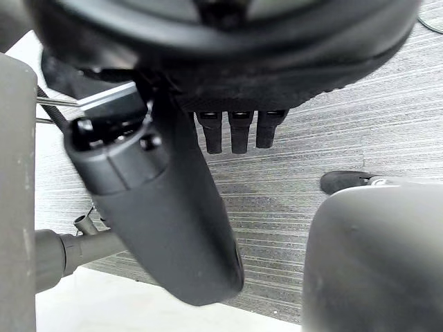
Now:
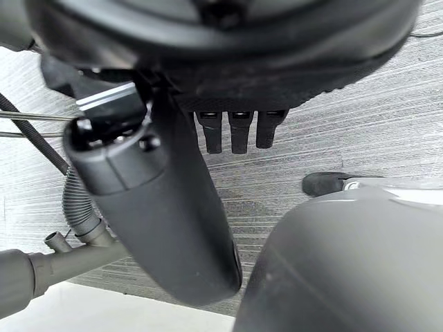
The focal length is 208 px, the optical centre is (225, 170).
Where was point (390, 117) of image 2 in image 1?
[416, 118]
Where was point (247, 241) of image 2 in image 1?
[260, 237]
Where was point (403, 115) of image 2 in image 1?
[430, 116]
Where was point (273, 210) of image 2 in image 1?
[288, 207]
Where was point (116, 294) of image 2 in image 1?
[128, 280]
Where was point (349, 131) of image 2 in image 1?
[373, 130]
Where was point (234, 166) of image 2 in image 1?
[250, 161]
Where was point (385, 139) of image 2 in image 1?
[410, 139]
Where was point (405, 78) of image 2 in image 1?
[434, 78]
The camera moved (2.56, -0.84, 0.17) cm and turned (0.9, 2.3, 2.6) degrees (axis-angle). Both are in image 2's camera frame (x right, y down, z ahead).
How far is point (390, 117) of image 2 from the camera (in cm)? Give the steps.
In image 1: (416, 118)
Lens distortion: small
Without the rotation = (416, 118) rotated by (-0.9, -2.3, -2.6) degrees = (398, 115)
Disparity in x = 398 - 390 = 8 px, too small to triangulate
Estimated depth ≈ 49.2 cm
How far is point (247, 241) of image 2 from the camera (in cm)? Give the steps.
In image 1: (260, 237)
Lens distortion: small
Without the rotation = (260, 237) rotated by (-0.9, -2.3, -2.6) degrees = (255, 239)
Disparity in x = 255 - 247 = 8 px, too small to triangulate
Estimated depth ≈ 63.7 cm
